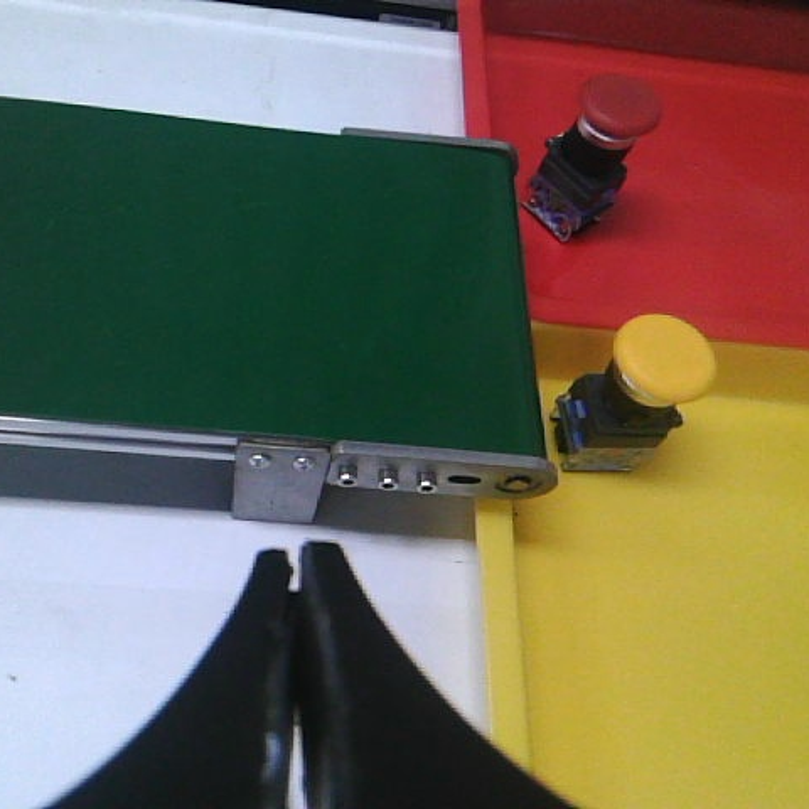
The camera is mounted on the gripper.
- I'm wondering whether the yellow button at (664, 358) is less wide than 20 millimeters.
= no
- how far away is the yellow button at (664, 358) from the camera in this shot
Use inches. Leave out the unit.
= 12.1
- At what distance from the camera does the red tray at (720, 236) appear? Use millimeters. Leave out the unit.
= 446
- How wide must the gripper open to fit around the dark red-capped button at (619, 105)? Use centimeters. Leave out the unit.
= 3.5
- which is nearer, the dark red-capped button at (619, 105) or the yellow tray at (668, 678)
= yellow tray
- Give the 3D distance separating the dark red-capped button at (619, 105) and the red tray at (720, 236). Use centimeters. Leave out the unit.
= 11.8
